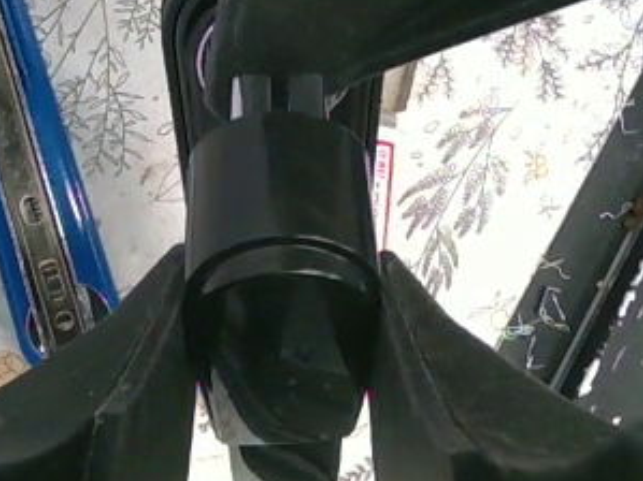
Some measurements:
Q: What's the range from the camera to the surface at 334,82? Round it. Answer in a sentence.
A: The camera sees the surface at 334,82 at a depth of 0.14 m.
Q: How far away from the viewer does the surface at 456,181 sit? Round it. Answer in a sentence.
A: Measured from the camera, the surface at 456,181 is 0.34 m away.
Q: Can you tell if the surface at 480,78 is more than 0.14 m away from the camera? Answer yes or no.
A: yes
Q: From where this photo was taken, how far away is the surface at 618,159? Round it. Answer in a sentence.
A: Seen from the camera, the surface at 618,159 lies at a depth of 0.37 m.
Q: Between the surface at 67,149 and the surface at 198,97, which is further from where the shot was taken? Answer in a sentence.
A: Comparing the surface at 67,149 and the surface at 198,97, the more distant object is the surface at 67,149.
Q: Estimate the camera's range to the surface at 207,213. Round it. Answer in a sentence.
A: The surface at 207,213 lies at roughly 0.12 m from the camera.
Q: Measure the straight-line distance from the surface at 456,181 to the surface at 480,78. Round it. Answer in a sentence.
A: The vector from the surface at 456,181 to the surface at 480,78 has a length of 0.04 m.
